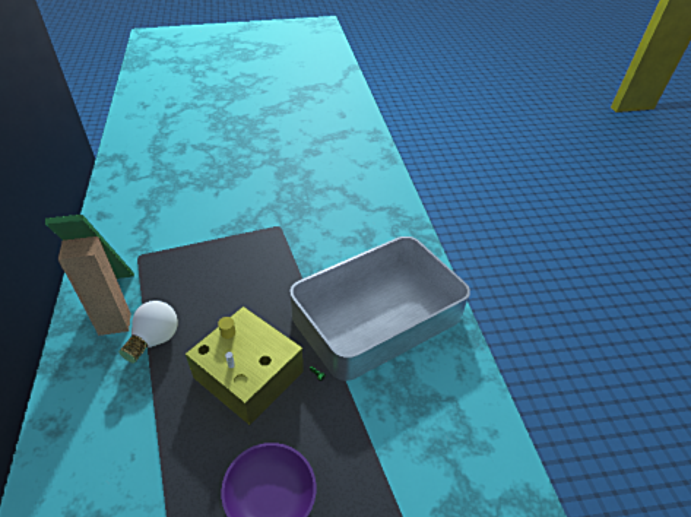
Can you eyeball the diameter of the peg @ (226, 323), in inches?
0.8
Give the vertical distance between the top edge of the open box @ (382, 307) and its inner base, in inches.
1.9
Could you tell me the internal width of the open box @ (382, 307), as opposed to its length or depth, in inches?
5.3
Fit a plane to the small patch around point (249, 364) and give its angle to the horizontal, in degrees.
0
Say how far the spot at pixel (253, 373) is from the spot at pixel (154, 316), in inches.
6.2
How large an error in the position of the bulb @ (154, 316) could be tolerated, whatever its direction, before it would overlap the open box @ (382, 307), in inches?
6.1
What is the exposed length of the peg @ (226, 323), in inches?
0.7
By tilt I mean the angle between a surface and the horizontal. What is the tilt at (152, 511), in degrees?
0
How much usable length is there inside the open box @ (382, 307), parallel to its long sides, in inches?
8.2
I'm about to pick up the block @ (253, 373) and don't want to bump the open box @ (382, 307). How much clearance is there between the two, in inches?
1.2
